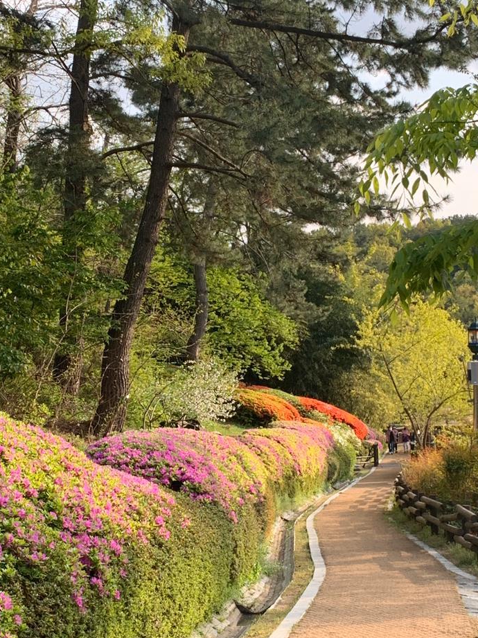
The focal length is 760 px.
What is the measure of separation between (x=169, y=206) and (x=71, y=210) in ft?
8.46

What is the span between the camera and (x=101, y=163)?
15138 mm

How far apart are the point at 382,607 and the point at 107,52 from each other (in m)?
13.0

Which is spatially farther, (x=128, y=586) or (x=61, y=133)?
(x=61, y=133)

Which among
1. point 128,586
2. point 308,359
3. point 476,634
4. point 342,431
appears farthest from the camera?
point 308,359

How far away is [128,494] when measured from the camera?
6.69 metres

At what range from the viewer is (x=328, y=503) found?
2083cm

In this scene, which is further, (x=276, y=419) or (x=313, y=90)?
(x=276, y=419)

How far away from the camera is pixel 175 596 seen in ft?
22.5

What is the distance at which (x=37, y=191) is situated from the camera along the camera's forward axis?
14551mm

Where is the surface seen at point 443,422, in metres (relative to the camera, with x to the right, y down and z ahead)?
(10.72, 5.47, 39.58)

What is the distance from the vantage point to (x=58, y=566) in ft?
15.9

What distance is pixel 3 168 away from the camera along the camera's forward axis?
49.6 ft

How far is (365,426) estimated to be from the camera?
40007 millimetres

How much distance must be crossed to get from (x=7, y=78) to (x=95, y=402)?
265 inches

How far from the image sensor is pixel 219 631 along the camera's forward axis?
324 inches

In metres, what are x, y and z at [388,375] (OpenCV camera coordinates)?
(6.57, 2.48, 33.23)

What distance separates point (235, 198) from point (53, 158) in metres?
3.65

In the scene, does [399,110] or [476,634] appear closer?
[476,634]

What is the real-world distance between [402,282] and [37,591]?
9.61ft

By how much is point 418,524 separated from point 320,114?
28.9 feet

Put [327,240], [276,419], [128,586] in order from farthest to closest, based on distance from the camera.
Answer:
[276,419], [327,240], [128,586]

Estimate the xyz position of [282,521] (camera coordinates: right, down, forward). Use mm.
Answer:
(971, 4550, 16741)
